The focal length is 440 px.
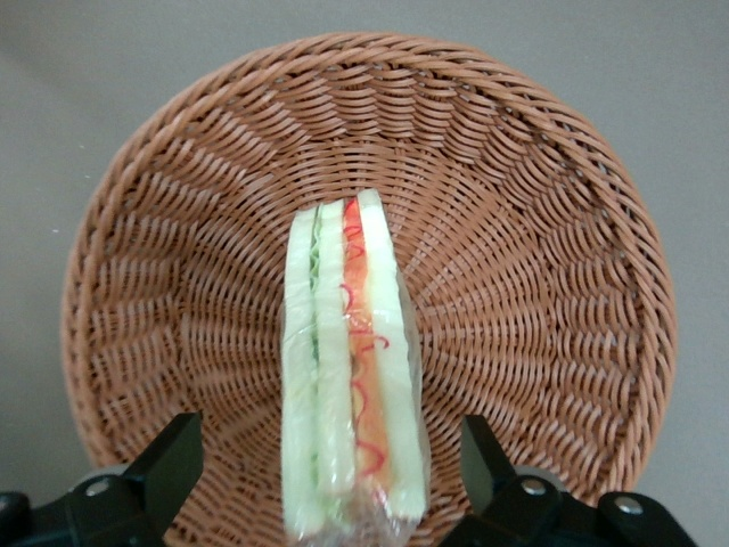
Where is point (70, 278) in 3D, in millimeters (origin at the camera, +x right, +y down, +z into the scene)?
(-144, 0, 213)

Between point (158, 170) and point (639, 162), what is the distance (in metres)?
0.26

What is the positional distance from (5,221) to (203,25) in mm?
167

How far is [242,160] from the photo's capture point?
234mm

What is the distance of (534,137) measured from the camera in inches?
7.97

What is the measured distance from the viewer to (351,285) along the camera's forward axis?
181 millimetres

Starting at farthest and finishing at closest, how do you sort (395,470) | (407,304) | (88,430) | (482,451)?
(88,430), (407,304), (395,470), (482,451)

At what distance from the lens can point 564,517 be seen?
0.324ft

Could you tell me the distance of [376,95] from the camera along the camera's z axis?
0.21 meters

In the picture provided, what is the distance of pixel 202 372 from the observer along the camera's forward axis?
25.7 cm

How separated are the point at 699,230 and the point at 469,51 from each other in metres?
0.18

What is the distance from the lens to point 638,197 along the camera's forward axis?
7.74 inches

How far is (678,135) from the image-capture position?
250mm

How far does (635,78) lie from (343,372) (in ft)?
0.77

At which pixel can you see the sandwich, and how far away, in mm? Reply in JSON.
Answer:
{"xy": [350, 372], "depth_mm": 161}

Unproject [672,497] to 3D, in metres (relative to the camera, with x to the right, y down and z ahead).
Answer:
(0.189, 0.135, 0.273)

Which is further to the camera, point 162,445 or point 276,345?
point 276,345

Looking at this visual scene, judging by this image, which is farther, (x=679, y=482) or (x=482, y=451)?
(x=679, y=482)
